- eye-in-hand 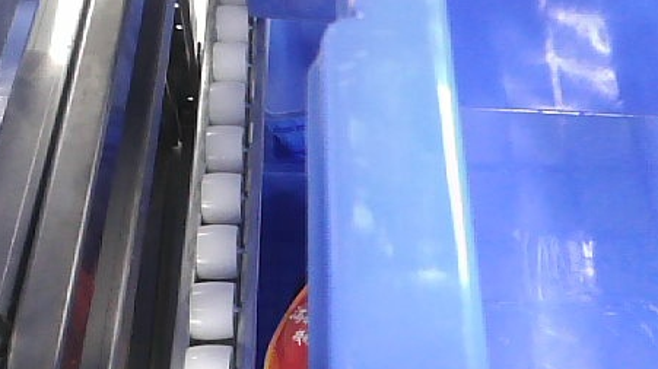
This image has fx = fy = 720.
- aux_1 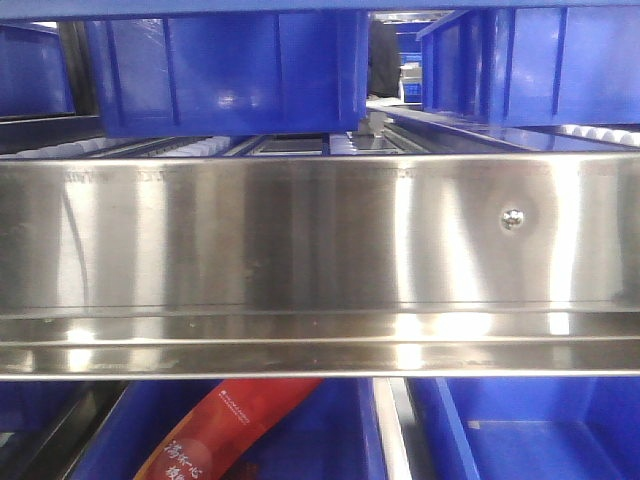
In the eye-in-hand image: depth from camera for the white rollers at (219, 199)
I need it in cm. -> 40.9 cm
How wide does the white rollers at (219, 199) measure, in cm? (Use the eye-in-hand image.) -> 2.2 cm
